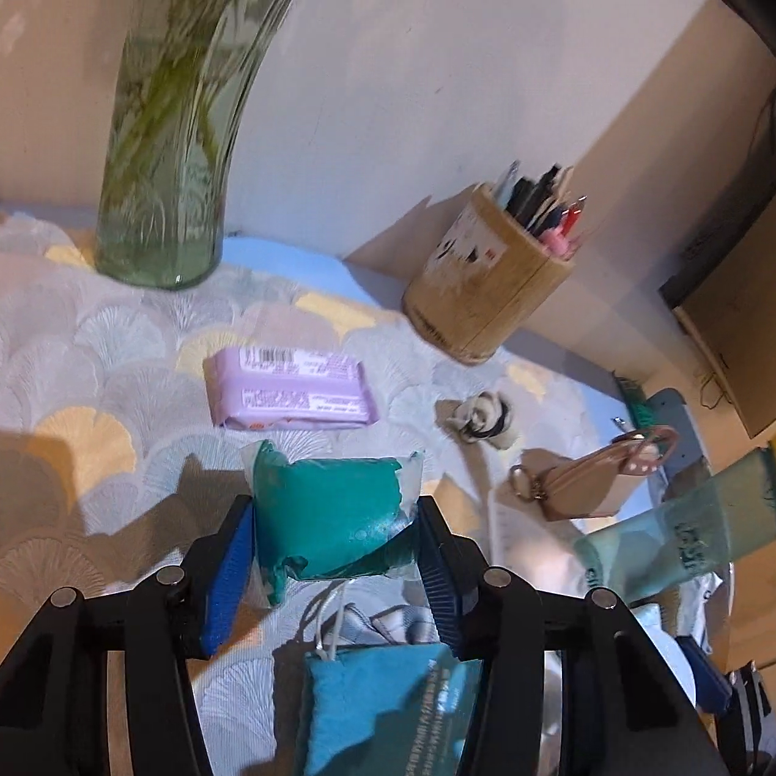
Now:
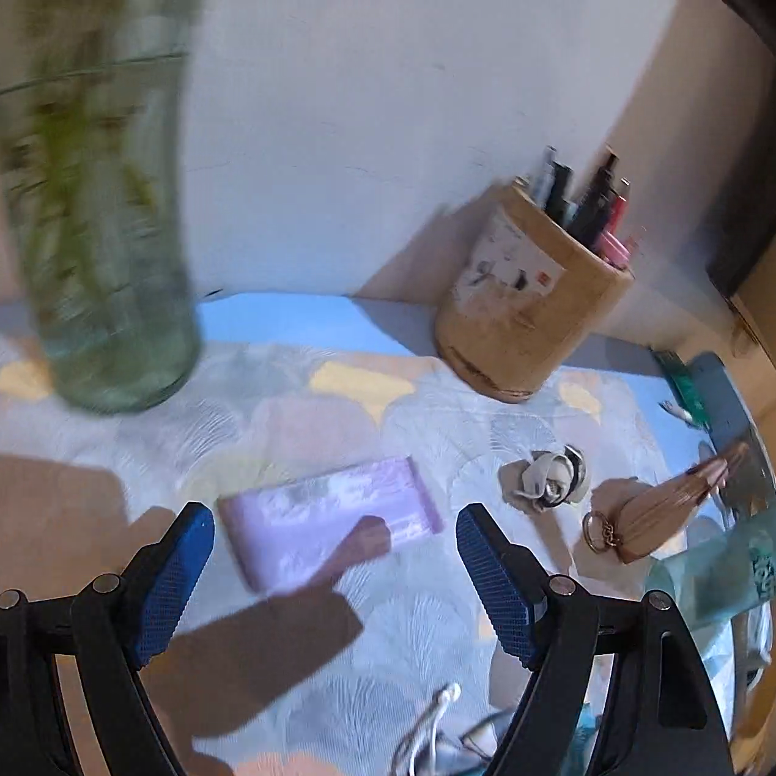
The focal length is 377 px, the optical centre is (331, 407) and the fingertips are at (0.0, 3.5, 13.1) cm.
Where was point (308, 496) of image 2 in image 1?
[276, 358]
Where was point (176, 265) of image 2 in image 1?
[216, 199]
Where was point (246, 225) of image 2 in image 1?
[271, 185]
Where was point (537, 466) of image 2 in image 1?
[468, 402]
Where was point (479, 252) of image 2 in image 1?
[447, 235]
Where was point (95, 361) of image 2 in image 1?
[137, 248]
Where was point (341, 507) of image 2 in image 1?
[299, 373]
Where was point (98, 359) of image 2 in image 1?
[140, 247]
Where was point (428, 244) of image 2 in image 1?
[412, 230]
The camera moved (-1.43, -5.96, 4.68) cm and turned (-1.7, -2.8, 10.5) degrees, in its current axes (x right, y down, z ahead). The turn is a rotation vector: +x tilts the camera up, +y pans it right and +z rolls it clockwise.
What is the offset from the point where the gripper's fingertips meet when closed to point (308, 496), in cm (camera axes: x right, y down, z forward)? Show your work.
Match in image 1: (276, 358)
Lens distortion: small
Without the rotation = (276, 358) rotated by (1.7, 2.8, -10.5) degrees = (285, 356)
Shift in y = 356 - 496 = -140 px
Pixels from centre = 356 - 407 = -51 px
Depth = (focal length · move down - pixels from centre · move ahead) / shift = (377 · (-5.96) - (-51) · 4.68) / (-140) = (-2246.92 - (-238.68)) / (-140) = -2008.24 / (-140) = 14.3 cm
Right of the camera = (x - centre x) · depth / focal length = (308 - 331) · 14.3 / 377 = -0.9 cm
Down from the camera = (y - centre y) · depth / focal length = (496 - 407) · 14.3 / 377 = 3.4 cm
Offset = (right, down, depth) - fingertips = (-0.9, 3.4, 14.3) - (0.0, 3.5, 13.1) = (-0.9, -0.1, 1.2) cm
Between the fingers? maybe
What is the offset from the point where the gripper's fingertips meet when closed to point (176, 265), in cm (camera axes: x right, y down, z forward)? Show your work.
Match in image 1: (216, 199)
Lens distortion: too large to triangulate
Depth ≈ 15.3 cm
Right of the camera ≈ -7.1 cm
Down from the camera ≈ -6.5 cm
Offset = (right, down, depth) - fingertips = (-7.1, -6.5, 15.3) - (0.0, 3.5, 13.1) = (-7.1, -10.0, 2.2) cm
Between the fingers? no
